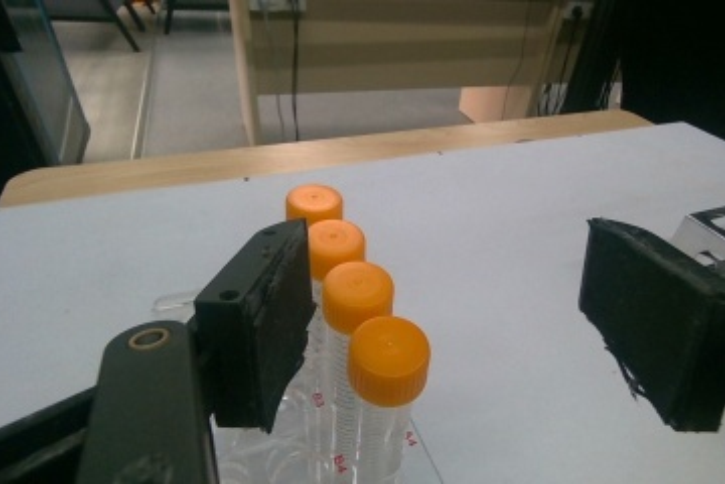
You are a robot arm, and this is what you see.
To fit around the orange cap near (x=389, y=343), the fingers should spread 0.019 m.
